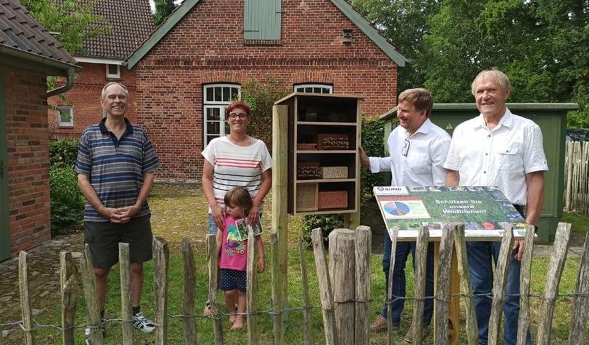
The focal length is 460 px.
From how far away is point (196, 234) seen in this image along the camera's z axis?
23.2 feet

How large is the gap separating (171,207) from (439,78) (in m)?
25.6

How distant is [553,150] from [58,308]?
6.27 metres

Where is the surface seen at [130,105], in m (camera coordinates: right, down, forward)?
(-7.18, -2.93, 19.91)

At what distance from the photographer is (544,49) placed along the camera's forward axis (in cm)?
2392

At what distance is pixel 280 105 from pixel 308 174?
0.64 metres

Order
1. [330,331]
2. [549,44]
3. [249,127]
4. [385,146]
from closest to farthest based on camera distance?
[330,331]
[385,146]
[249,127]
[549,44]

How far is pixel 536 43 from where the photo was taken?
81.1 ft

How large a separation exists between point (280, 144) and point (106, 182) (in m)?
1.30

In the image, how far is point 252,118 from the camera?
41.7ft

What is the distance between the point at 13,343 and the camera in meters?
3.41

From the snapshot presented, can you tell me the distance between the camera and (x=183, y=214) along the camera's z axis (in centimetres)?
863

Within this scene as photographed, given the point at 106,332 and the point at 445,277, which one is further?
the point at 106,332

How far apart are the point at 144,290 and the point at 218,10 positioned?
10.5 meters

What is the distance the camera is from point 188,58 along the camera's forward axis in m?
13.3

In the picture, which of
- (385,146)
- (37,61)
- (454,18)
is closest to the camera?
(37,61)

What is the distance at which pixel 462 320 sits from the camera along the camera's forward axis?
12.5 ft

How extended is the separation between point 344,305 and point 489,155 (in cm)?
140

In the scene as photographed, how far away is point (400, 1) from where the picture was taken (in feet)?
130

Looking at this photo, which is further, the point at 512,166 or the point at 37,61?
the point at 37,61

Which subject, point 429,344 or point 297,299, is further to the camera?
point 297,299

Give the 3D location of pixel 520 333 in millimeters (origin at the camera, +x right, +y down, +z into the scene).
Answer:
(1119, 797, 2300)

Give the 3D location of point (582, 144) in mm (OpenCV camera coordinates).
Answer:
(5562, -548, 8985)
